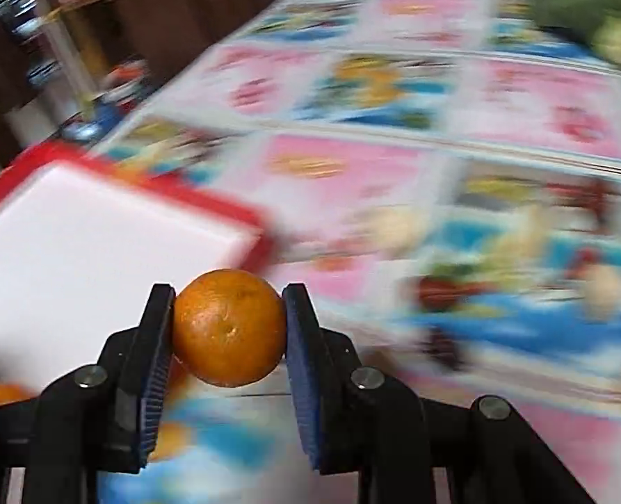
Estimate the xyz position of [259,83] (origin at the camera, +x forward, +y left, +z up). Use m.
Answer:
(0.398, 0.048, 0.166)

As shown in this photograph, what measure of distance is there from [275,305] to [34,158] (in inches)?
13.30

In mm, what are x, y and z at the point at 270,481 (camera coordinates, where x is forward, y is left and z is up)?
(160, 12, -96)

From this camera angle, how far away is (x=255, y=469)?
6.50 inches

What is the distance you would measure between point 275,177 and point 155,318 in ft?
0.680

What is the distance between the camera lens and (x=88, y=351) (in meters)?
0.210

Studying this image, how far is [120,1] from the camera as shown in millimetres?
1363

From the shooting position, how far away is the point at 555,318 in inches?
7.16

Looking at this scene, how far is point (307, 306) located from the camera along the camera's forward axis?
11.2 cm

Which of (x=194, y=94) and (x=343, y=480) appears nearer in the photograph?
(x=343, y=480)

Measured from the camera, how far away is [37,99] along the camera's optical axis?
9.681 ft

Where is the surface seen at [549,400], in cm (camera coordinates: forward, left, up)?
(15.8, -10.6, -6.7)

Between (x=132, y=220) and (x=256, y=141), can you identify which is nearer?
(x=132, y=220)

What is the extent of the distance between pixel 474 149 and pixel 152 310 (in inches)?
9.47

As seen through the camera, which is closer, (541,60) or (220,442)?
(220,442)

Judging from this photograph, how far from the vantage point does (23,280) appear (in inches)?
9.87

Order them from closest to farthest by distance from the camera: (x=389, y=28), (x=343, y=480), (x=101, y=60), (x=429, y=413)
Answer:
1. (x=429, y=413)
2. (x=343, y=480)
3. (x=389, y=28)
4. (x=101, y=60)

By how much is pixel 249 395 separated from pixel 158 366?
0.352 feet

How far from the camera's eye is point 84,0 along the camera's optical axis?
4.744 ft

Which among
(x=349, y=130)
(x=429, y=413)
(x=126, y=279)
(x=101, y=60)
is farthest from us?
(x=101, y=60)

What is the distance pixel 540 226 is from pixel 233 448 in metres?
0.193

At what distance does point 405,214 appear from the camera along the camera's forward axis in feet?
0.811

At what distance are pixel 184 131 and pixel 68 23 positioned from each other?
1958 millimetres
